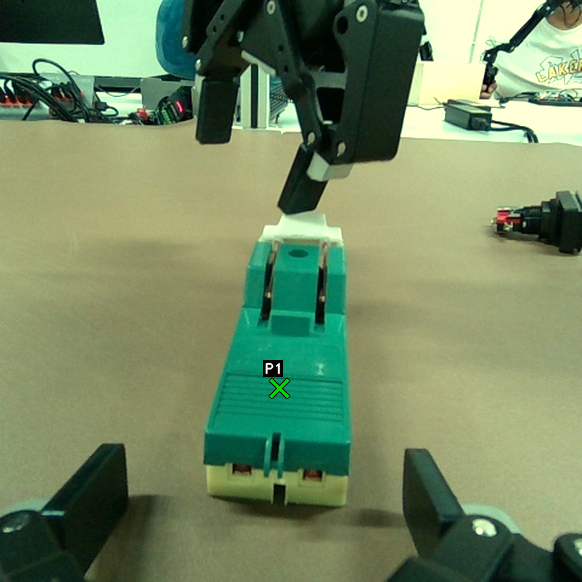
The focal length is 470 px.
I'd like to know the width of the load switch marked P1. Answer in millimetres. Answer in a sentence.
A grasp on the load switch marked P1 requires a jaw opening of about 41 millimeters.

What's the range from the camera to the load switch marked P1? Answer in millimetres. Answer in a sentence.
The camera sees the load switch marked P1 at a depth of 150 millimeters.

